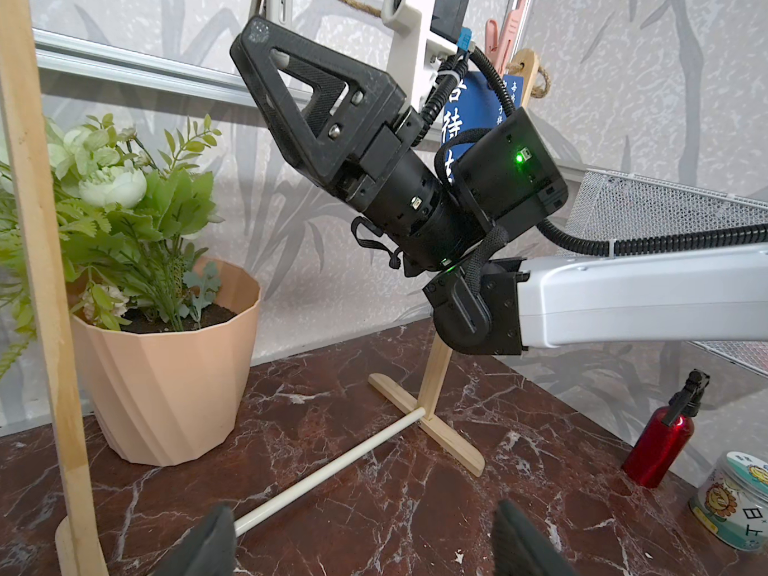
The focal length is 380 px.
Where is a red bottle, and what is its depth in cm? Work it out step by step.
Location: (668, 430)
Edges: (634, 481), (705, 374)
Size in pixels = √((705 − 634)² + (481 − 374)²) = 128 px
Real size ≈ 18.5 cm
Depth = focal length × real size ÷ size in pixels = 380 × 18.5 ÷ 128 = 54.9 cm
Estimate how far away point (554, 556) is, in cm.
7.3
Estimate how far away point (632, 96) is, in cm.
62.6
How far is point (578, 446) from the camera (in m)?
0.602
